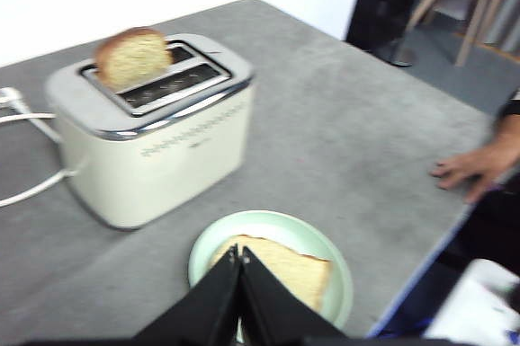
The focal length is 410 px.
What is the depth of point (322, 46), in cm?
102.2
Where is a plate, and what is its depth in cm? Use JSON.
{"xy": [282, 228], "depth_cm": 58.5}
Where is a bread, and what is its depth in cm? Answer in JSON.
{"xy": [135, 55], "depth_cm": 50.0}
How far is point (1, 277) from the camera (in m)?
0.487
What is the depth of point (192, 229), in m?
0.572
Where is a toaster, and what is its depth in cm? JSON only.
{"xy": [145, 146], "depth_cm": 45.1}
